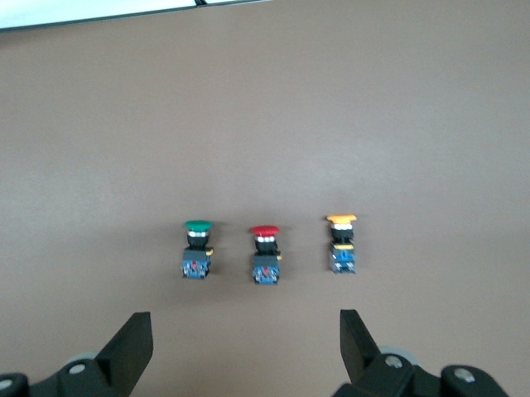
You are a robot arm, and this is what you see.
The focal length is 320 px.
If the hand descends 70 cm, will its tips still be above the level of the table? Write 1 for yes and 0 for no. 0
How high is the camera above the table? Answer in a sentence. It's 46.1 cm up.
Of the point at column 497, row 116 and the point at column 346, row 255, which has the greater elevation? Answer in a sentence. The point at column 346, row 255 is higher.
